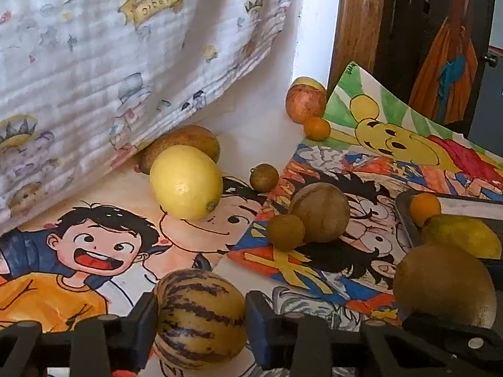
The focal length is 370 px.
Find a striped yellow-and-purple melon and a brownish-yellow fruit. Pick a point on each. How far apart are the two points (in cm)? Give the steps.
Striped yellow-and-purple melon: at (201, 312), depth ≈ 13.7 cm
Brownish-yellow fruit: at (440, 280), depth ≈ 15.2 cm
Offset across the image ≈ 11.7 cm
Depth offset = 15.2 - 13.7 = 1.5 cm
Straight-line distance = √(offset across the image² + depth offset²) = √(11.7² + 1.5²) = 11.8 cm
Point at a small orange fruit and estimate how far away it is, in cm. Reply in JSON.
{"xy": [426, 204], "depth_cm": 30.1}
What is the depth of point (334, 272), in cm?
25.2
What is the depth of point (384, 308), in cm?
22.1
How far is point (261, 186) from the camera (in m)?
0.34
